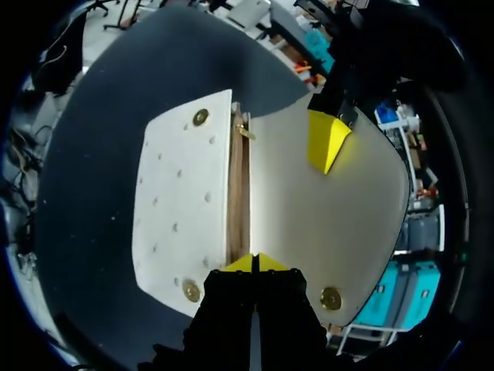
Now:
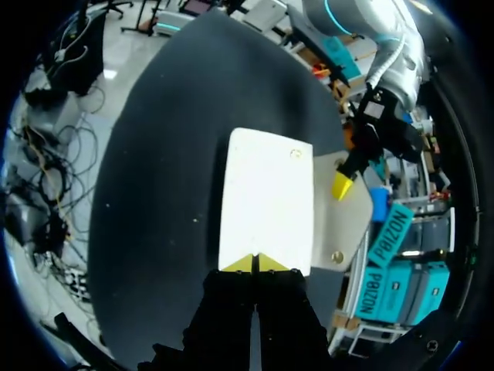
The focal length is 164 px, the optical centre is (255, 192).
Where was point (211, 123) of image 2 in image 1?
[140, 112]
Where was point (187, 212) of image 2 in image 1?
[110, 210]
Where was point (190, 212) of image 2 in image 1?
[111, 209]
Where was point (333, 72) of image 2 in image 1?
[313, 66]
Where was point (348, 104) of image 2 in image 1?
hidden
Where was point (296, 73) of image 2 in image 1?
[261, 59]
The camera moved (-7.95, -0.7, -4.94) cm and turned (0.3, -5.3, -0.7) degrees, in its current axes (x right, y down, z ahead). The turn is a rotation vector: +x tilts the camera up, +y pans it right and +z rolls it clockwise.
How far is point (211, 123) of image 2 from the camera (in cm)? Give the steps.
In image 1: (140, 112)
Lens distortion: too large to triangulate
Depth ≈ 24.2 cm
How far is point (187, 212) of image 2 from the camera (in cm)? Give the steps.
In image 1: (110, 210)
Lens distortion: too large to triangulate
Depth ≈ 20.8 cm
